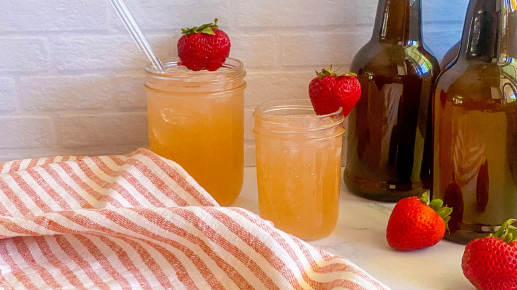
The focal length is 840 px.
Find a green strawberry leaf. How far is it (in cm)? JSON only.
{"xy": [333, 73], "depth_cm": 63.4}
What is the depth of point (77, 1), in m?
0.755
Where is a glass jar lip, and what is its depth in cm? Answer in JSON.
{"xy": [190, 73], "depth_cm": 68.1}
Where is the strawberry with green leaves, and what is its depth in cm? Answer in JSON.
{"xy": [417, 223], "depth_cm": 61.8}
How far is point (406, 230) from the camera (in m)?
0.619
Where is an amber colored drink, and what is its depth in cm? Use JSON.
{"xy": [200, 124], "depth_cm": 69.3}
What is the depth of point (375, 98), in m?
0.702
